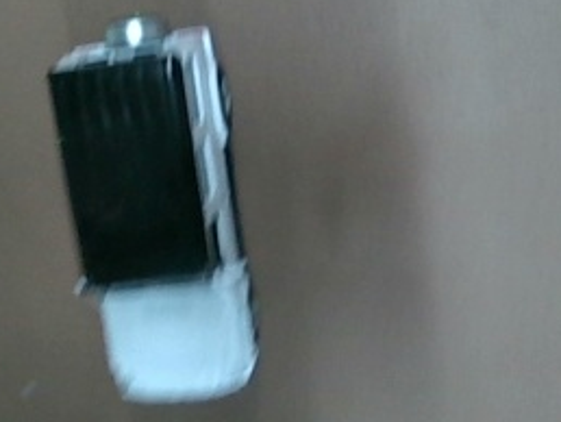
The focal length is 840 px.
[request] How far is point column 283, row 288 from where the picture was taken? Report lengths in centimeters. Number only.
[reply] 31.0
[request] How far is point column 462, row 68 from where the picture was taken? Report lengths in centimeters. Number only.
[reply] 29.1
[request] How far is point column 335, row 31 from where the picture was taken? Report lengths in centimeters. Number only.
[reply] 29.2
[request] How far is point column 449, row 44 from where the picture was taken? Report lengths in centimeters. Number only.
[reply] 29.0
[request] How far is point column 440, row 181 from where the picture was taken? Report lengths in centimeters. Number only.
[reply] 29.9
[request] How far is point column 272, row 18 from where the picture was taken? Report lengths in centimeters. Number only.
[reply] 29.3
